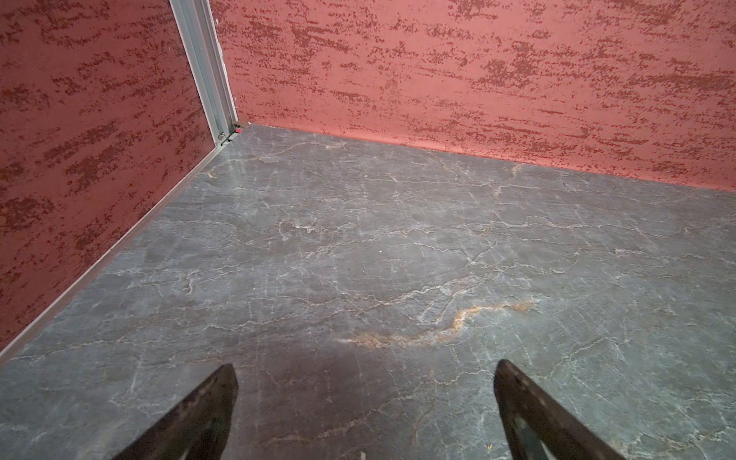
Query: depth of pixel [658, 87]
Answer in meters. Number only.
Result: 0.346
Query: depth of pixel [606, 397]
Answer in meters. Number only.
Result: 0.183
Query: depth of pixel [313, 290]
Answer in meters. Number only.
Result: 0.222
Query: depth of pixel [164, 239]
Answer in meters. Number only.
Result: 0.246
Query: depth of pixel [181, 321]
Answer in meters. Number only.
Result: 0.195
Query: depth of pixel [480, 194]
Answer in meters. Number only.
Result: 0.338
